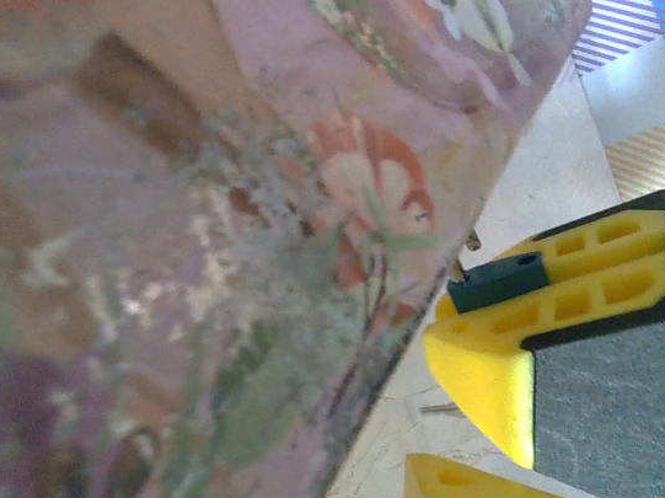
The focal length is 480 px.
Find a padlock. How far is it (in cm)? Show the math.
Position in the image: (498, 280)
Opposite edges: (451, 296), (543, 266)
Span in the image = sqrt((543 - 451)^2 + (296 - 266)^2) = 97 px
Real span: about 2.3 cm
Depth = focal length * real span / span in the image = 480 * 2.3 / 97 = 11.4 cm
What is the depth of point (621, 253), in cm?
11.4
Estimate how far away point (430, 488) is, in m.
0.074
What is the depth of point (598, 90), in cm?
56.5
